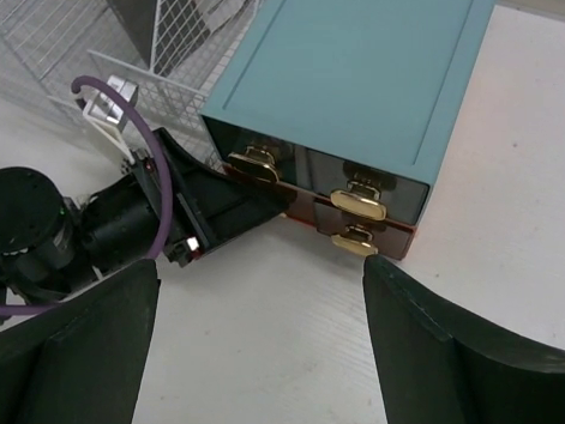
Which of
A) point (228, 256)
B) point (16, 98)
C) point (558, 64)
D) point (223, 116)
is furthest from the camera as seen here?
point (16, 98)

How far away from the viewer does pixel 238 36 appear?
54.9cm

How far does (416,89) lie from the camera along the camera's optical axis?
314 mm

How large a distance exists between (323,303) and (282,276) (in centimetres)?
4.4

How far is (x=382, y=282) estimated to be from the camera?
0.12 m

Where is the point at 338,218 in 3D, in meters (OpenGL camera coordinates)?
(0.045, -0.005, -0.383)

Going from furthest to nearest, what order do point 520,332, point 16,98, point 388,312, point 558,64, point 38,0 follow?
point 38,0
point 16,98
point 558,64
point 520,332
point 388,312

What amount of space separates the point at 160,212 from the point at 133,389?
0.21 meters

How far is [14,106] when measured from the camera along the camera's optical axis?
1.783ft

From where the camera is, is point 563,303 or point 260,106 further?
point 563,303

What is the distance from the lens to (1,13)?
610 millimetres

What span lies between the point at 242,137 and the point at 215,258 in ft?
0.48

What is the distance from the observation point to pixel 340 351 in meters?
0.39

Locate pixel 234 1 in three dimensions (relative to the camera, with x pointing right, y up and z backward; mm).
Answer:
(-56, 246, -547)

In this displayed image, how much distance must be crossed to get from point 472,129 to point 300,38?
0.704ft

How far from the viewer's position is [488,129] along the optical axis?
460mm

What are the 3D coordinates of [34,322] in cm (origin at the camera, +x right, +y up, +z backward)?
(-5.0, -2.2, -9.4)

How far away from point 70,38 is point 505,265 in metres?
0.55

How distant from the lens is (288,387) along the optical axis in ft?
1.26

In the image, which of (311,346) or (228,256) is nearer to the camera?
(311,346)

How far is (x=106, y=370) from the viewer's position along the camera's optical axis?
10.4cm

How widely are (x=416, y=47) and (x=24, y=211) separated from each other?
0.27 meters

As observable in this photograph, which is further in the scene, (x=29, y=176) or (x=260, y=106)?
(x=260, y=106)
